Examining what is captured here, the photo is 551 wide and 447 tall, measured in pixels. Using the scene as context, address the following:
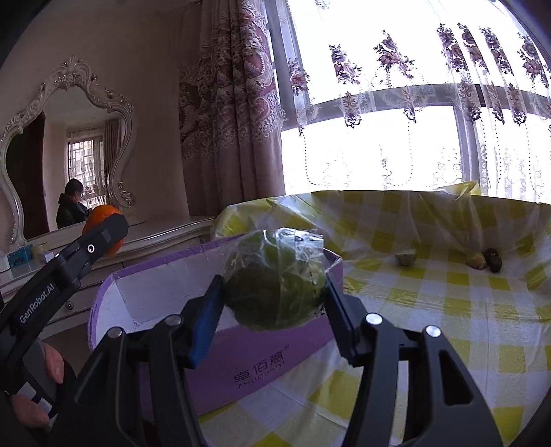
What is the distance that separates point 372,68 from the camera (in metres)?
0.500

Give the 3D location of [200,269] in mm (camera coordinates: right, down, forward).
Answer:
(-150, 85, 404)

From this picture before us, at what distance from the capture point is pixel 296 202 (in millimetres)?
595

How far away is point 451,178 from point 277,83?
76.8cm

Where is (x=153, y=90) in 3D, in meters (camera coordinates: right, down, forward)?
(-0.652, -0.735, 0.827)

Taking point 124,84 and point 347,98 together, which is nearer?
point 347,98

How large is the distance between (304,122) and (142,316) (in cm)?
78.3

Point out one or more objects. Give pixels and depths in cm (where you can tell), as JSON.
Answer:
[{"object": "yellow checked tablecloth", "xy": [448, 309], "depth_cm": 25.3}, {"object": "pale green fruit", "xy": [274, 286], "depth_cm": 9.4}, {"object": "yellowish fruit", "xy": [476, 260]}]

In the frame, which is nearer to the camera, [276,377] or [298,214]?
[276,377]

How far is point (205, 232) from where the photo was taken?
708 millimetres

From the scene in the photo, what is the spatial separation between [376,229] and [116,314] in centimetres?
64.6

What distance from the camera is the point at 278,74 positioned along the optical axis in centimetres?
73.0

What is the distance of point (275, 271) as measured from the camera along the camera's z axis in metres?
0.095

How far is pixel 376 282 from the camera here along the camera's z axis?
402 millimetres

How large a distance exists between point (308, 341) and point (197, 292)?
10.30 inches

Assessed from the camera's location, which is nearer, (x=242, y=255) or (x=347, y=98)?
(x=242, y=255)

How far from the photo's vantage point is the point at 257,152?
2.072 ft

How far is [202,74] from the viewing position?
0.739 metres
